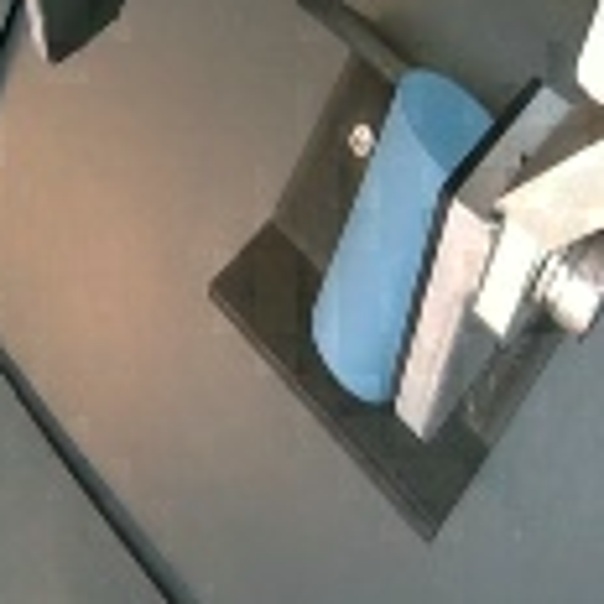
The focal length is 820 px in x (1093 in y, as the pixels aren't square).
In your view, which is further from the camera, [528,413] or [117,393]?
[117,393]

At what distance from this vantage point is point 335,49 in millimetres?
356

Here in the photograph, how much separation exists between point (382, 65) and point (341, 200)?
71 millimetres

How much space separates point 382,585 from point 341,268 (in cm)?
11.9

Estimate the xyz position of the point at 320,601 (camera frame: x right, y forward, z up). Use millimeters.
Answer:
(8, 375, -104)

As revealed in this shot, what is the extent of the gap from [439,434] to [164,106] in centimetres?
17.4

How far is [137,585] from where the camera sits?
398 mm

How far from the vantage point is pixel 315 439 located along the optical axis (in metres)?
0.371

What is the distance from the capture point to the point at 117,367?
411mm

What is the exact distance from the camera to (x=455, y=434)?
1.100 feet

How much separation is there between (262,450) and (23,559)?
131mm

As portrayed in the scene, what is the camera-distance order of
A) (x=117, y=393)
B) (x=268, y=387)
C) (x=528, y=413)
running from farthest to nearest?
(x=117, y=393)
(x=268, y=387)
(x=528, y=413)

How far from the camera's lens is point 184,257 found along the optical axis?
39.1 cm

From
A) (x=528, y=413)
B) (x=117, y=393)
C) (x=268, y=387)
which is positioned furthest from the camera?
(x=117, y=393)

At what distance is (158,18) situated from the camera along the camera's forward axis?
388mm

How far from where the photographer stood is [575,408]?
329mm

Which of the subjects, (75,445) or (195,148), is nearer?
(195,148)

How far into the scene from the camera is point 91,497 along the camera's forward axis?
1.388 feet

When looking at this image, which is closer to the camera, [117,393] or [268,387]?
[268,387]

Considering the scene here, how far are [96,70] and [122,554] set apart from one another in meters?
0.185

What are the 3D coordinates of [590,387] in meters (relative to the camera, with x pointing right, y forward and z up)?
(0.110, 0.327, -0.025)

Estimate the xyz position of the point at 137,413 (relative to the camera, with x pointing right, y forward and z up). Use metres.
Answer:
(-0.084, 0.407, -0.043)
